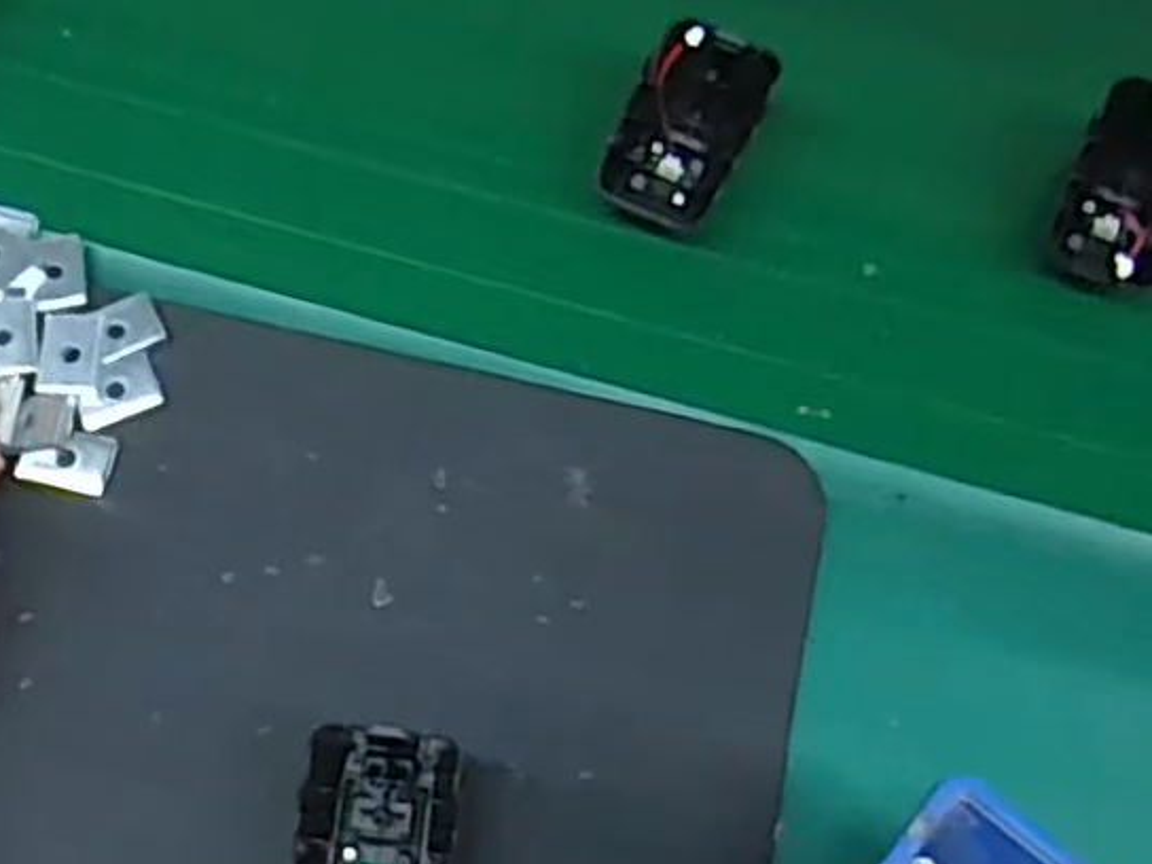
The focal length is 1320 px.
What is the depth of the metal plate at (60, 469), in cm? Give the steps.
Opposite edges: (19, 455), (110, 476)
Real size ≈ 3.0 cm
Size in the image = √((110 − 19)² + (476 − 455)²) = 93 px
Distance from the camera = focal length × real size ÷ size in the image = 1320 × 3.0 ÷ 93 = 42.6 cm
